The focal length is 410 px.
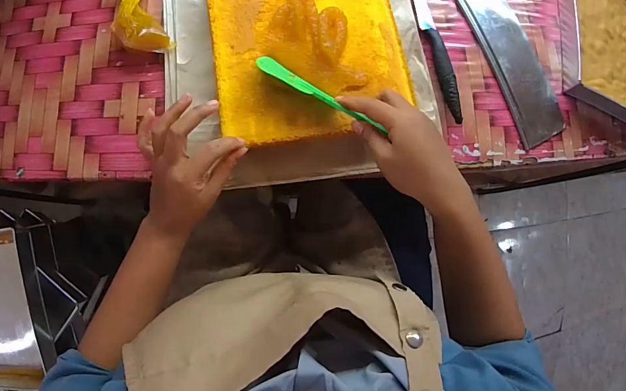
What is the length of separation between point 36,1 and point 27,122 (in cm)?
18.3

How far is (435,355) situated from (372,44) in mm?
324

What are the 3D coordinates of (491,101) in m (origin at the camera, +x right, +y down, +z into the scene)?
(0.237, -0.111, 0.480)

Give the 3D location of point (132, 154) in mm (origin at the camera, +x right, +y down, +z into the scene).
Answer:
(-205, -45, 427)

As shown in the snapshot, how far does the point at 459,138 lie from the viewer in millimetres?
472

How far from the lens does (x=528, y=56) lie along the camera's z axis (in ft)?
1.60

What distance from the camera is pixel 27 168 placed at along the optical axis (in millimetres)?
410

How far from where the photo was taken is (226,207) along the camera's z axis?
509 mm

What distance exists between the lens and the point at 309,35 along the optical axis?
0.42 metres

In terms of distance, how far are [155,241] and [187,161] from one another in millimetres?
94

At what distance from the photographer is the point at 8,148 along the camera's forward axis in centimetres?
40.6

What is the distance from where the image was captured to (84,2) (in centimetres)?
42.4

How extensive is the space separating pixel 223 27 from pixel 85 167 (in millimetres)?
232

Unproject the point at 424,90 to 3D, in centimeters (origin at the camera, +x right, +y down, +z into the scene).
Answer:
(13.7, -11.9, 46.3)

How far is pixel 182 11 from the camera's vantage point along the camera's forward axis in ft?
1.42

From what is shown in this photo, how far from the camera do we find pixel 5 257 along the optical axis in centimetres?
45.5

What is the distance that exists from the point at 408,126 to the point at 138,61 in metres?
0.32
